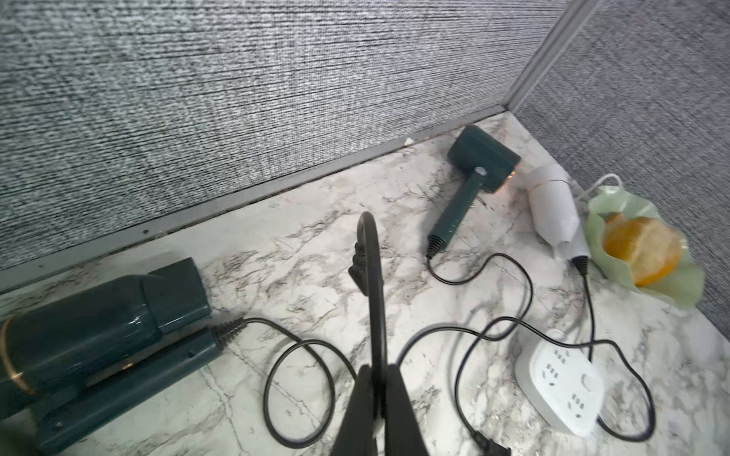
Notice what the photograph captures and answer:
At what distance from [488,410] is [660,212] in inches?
23.07

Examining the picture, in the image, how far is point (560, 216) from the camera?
0.420 meters

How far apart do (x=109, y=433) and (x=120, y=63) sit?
0.950ft

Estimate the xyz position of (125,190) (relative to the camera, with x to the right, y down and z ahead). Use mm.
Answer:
(-278, -44, 286)

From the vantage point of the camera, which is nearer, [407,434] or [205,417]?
[407,434]

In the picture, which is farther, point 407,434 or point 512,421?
point 512,421

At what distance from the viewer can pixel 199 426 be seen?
23.2 centimetres

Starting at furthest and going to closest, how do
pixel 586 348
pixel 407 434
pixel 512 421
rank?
pixel 586 348 > pixel 512 421 > pixel 407 434

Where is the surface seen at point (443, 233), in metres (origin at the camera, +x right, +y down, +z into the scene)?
(0.103, 0.002, 0.370)

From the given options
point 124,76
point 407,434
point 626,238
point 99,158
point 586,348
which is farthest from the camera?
point 626,238

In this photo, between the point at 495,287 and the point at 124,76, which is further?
the point at 495,287

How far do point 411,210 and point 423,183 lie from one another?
6.2cm

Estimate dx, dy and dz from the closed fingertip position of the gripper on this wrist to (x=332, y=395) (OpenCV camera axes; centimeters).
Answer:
(-4.3, 11.1, 17.4)

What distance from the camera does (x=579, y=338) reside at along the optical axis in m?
0.392

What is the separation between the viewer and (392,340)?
31.4 centimetres

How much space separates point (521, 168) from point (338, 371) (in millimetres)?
519

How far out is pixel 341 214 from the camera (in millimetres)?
371

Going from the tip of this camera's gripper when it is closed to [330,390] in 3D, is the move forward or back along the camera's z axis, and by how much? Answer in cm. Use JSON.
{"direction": "forward", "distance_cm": 17.7}

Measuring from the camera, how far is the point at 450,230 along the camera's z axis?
37.6 centimetres

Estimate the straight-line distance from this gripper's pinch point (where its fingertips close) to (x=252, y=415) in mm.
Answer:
222

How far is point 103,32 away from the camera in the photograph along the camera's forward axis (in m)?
0.195

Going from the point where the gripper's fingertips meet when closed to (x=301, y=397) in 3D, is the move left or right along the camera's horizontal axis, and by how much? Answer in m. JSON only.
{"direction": "left", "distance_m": 0.074}

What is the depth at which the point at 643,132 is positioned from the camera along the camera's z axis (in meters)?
0.522

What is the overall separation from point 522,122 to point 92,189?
2.792ft

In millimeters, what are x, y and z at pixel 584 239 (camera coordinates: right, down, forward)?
(371, 11, 447)

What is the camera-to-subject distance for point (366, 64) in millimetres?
346

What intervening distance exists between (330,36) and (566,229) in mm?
433
